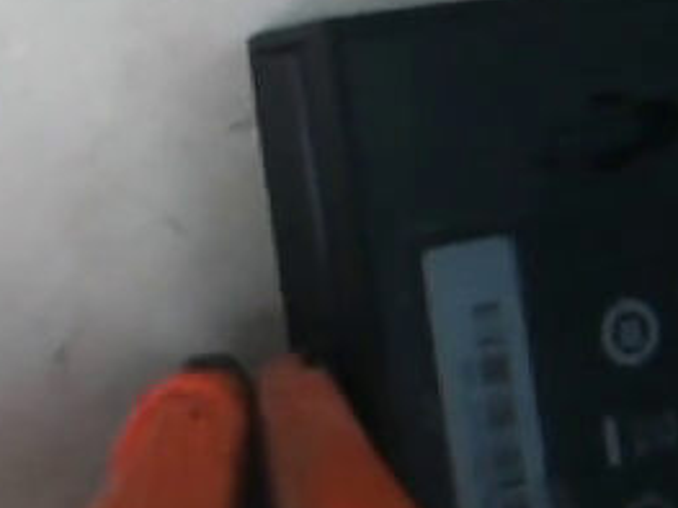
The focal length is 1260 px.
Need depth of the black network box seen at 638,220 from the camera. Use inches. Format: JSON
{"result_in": 4.5}

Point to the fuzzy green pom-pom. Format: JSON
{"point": null}

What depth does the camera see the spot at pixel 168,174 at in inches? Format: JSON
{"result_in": 5.0}

